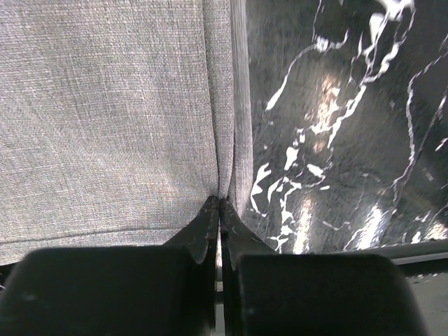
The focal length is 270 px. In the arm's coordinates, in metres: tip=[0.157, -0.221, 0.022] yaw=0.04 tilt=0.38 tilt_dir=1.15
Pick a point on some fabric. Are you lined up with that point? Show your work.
Fabric: pixel (122, 132)
Where the gripper would land: (221, 205)
Gap right in the image: about -0.046 m
Gap up in the image: about 0.043 m
Image right, in the arm's axes = (cos(yaw), sin(yaw)) = (cos(0.04), sin(0.04)) = (0.999, 0.040)
Image up, in the arm's axes = (-sin(yaw), cos(yaw)) = (-0.040, 0.999)
Move = gap right * image right + gap up * image up = -0.046 * (0.999, 0.040) + 0.043 * (-0.040, 0.999) = (-0.048, 0.041) m
New position = tip + move = (0.157, -0.221) + (-0.048, 0.041) = (0.109, -0.180) m
Distance to move = sqrt((-0.048)^2 + 0.041^2) = 0.063 m
Lined up (within 0.02 m)? 0.063 >= 0.02, so no
